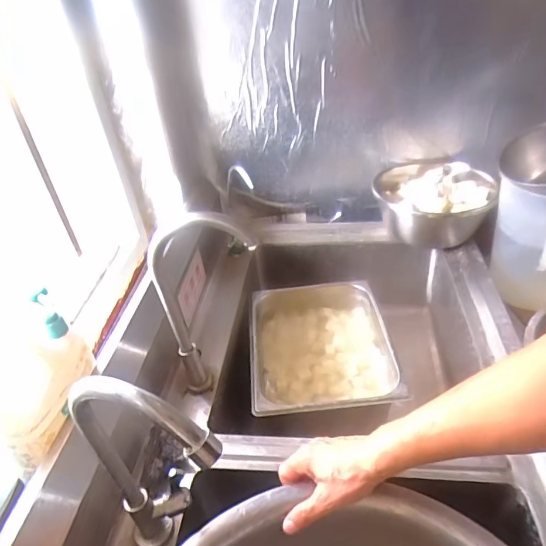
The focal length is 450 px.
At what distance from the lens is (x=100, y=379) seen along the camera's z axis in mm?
353

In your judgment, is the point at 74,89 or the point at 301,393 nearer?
the point at 301,393

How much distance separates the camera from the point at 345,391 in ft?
2.69

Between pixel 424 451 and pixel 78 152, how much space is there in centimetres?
89.0

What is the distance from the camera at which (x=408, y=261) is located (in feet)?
3.42

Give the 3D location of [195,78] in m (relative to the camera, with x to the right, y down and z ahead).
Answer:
(-0.161, -0.405, 0.945)

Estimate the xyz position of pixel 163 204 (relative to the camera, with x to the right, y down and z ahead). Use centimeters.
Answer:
(-24.0, -15.1, 99.2)

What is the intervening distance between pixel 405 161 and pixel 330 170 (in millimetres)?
184

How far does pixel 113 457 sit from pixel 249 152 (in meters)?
0.79

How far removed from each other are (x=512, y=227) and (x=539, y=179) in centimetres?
15.0

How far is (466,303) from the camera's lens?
0.83 metres

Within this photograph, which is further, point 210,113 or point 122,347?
point 210,113

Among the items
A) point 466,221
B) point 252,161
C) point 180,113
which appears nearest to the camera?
point 466,221

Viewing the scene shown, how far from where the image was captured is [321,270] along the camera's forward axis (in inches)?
42.52

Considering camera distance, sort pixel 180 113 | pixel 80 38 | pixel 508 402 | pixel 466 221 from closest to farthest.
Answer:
pixel 508 402, pixel 80 38, pixel 466 221, pixel 180 113

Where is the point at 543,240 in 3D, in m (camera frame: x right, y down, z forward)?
(0.479, -0.058, 0.801)

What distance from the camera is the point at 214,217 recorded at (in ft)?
1.79

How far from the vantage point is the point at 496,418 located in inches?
16.15

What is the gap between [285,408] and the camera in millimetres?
746

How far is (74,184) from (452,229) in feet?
2.69

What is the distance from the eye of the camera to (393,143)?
3.723ft

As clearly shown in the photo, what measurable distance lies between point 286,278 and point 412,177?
0.39 m
